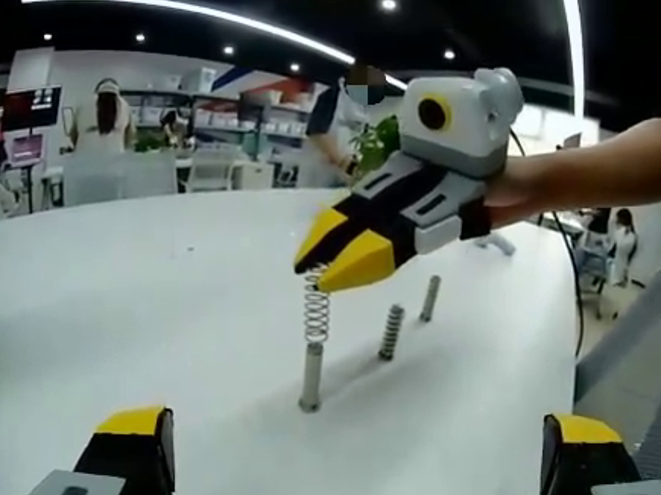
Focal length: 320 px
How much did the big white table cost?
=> Can't tell from a photo
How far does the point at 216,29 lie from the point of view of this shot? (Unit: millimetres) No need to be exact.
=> 4129
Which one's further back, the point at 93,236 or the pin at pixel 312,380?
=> point at 93,236
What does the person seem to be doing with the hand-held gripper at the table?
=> Handling a spring on a peg
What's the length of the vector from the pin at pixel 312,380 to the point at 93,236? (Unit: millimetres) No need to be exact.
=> 597
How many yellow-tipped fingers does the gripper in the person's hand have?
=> The gripper in the person's hand has two yellow-tipped fingers.
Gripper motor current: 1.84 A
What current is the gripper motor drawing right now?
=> The gripper motor is drawing 1.84 A.
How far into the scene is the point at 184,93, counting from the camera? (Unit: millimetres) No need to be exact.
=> 4330
